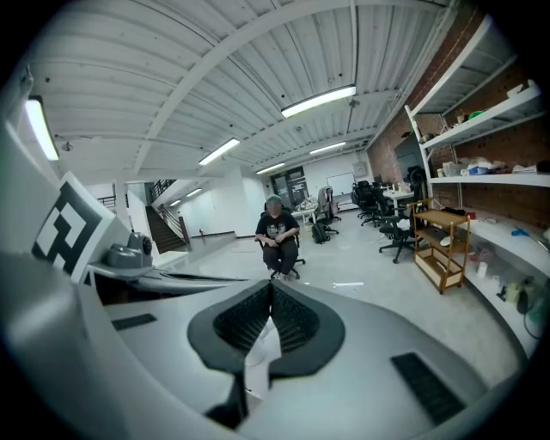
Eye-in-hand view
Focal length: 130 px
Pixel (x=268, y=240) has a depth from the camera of 1.66m.
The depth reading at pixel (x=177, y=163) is 2.91m.
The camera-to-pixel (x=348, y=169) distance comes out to 4.37m.
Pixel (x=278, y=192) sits 5.06m from the camera.
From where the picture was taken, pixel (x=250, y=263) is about 2.56m away.
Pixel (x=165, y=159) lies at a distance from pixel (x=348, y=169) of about 5.81m.
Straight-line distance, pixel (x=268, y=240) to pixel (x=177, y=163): 3.34m.
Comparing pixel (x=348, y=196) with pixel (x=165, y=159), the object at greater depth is pixel (x=348, y=196).
